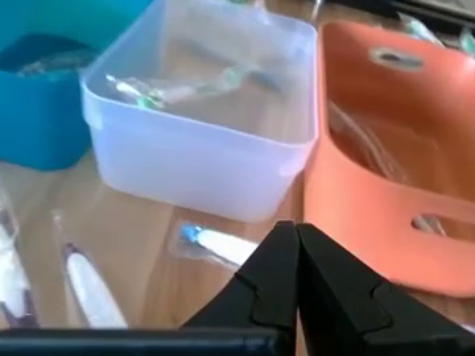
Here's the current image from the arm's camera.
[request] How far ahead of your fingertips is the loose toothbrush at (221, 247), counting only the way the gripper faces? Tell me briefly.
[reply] 4.5 inches more.
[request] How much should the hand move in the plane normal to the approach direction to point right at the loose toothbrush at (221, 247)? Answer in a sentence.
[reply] You'd move 1.2 inches left and 2.5 inches down.
